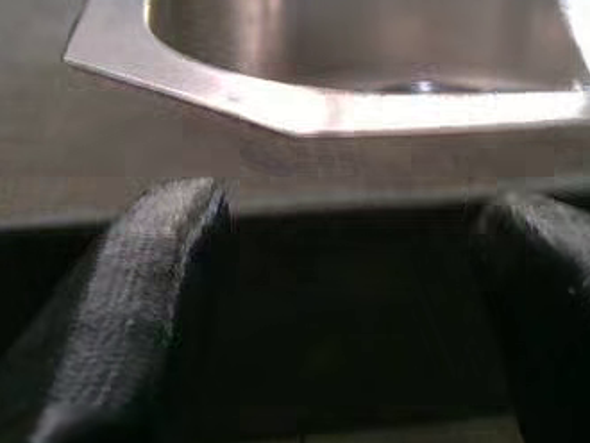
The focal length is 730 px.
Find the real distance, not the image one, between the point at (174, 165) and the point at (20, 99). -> around 7.6 cm
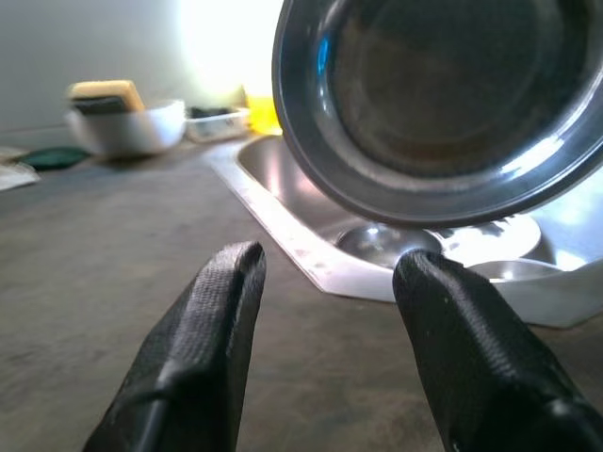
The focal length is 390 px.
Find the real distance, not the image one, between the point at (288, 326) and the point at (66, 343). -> around 10.2 cm
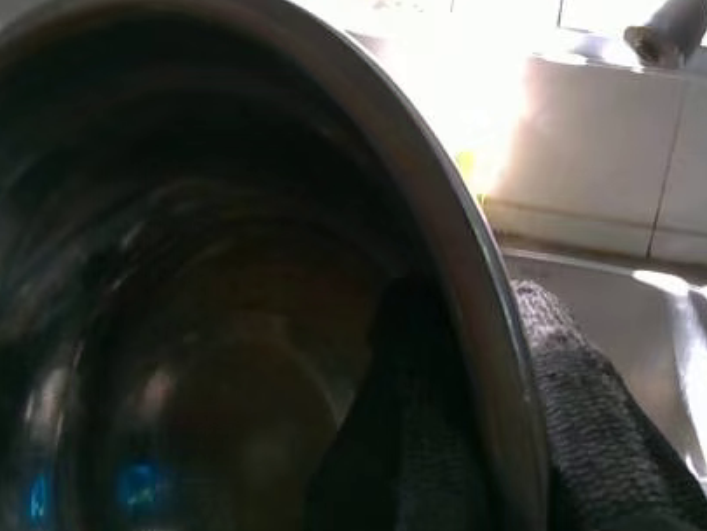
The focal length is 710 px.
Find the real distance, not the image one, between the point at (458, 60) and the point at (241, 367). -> around 66.9 cm
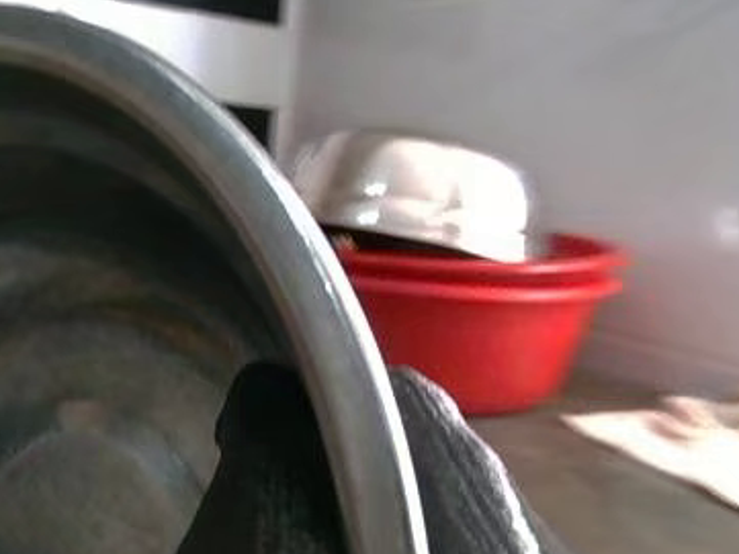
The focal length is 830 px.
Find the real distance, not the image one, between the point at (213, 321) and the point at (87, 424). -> around 3.1 cm
